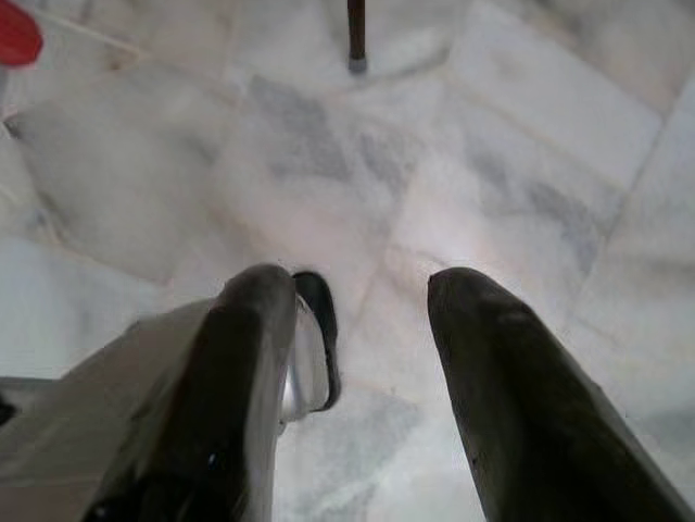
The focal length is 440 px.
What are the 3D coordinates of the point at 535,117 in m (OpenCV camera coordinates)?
(0.263, -0.187, 0.600)

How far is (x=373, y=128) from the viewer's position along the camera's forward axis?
23.98 inches

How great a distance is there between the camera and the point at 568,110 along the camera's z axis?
59.8 centimetres

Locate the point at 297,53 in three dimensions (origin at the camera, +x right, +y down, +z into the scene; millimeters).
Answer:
(-67, -278, 608)

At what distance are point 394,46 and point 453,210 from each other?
240 millimetres

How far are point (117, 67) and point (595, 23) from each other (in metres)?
0.67

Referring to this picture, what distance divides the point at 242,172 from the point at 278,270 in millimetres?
552

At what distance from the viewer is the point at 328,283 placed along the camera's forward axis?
2.040 ft

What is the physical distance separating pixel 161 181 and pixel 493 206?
0.47m

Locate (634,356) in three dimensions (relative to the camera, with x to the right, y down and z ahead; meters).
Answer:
(0.411, 0.145, 0.615)

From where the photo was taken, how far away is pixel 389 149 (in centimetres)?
61.0

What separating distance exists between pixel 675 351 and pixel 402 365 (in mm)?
389

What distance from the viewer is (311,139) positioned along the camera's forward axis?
612 millimetres

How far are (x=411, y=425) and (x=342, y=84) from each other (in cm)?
48.8

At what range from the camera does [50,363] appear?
25.09 inches

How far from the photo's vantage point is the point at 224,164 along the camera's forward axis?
2.023 ft

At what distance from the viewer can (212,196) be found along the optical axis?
2.031 feet

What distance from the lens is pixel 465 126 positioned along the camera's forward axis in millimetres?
604
